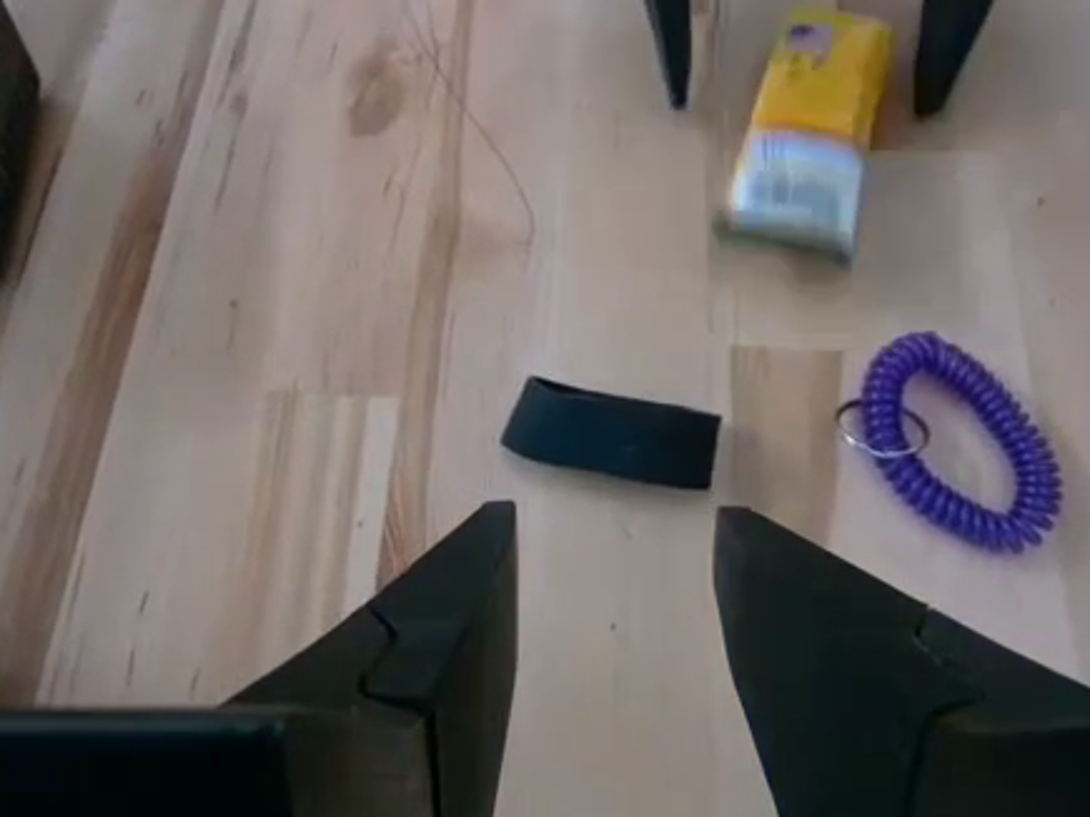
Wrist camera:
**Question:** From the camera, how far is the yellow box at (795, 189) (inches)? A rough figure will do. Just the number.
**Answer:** 9

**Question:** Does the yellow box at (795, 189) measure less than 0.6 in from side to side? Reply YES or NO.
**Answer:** NO

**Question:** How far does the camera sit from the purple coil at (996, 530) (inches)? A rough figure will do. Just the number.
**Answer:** 8

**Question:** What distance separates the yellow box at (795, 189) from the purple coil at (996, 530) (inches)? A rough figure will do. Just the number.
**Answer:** 4

